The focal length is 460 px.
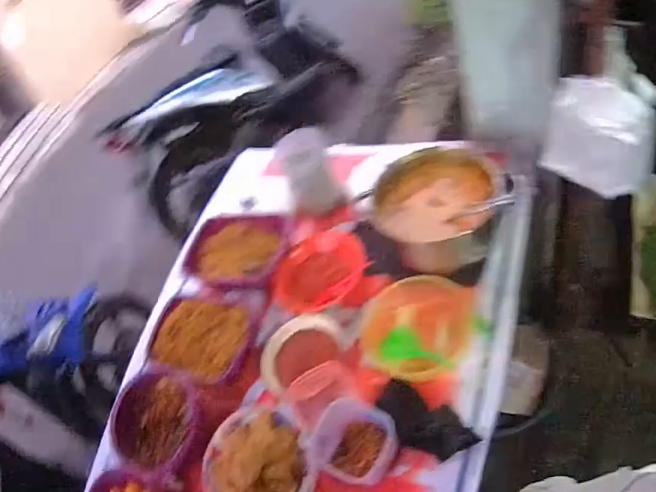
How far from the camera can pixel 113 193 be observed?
2.37 m

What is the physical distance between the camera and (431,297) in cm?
87.0

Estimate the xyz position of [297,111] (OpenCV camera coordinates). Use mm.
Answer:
(-166, -650, 2177)

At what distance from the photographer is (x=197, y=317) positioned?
996 mm

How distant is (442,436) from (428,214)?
0.42m

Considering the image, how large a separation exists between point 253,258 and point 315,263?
16.1cm

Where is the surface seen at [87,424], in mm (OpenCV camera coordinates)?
(-925, 588, 1449)

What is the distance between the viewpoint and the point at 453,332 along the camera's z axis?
826mm

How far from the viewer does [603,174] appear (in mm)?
704

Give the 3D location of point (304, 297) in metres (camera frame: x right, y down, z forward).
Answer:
(-0.048, 0.103, 0.941)

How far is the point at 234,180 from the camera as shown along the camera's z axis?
1.30 m

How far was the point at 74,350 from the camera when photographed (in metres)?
1.37

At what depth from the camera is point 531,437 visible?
4.150 ft

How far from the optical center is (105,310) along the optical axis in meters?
1.65
